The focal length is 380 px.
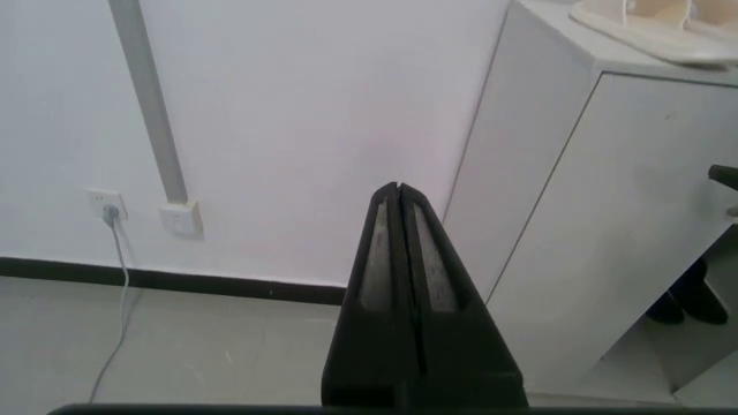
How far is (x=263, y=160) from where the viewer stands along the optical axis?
30.72 inches

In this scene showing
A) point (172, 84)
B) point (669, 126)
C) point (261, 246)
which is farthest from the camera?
point (261, 246)

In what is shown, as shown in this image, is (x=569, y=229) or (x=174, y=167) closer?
(x=569, y=229)

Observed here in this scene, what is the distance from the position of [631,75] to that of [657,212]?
21.9 centimetres

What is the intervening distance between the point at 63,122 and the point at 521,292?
89.0 cm

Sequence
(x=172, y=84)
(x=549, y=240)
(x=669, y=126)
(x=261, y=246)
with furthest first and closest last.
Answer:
(x=261, y=246)
(x=172, y=84)
(x=549, y=240)
(x=669, y=126)

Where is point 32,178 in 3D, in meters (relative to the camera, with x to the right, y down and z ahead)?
(-0.708, -0.065, 0.796)

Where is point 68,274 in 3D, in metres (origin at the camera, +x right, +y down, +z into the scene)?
(-0.768, 0.171, 0.967)

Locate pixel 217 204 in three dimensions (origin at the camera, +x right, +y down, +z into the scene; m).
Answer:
(-0.334, -0.010, 0.846)

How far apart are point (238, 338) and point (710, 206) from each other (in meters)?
0.96

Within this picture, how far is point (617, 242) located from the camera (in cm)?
53.0

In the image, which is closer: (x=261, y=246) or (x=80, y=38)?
(x=80, y=38)

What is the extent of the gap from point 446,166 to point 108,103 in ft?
2.17

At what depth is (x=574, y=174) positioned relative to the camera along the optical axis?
1.475 feet

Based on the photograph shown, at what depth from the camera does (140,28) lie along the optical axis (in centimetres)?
62.5

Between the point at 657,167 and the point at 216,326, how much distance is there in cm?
96.5

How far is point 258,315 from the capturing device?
1001mm

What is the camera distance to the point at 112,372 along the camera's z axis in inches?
34.06

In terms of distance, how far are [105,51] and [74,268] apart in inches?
23.53

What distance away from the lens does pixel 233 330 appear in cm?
96.7

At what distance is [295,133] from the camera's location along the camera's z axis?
746 mm

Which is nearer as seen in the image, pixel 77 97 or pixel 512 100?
pixel 512 100

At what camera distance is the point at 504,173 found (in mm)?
574
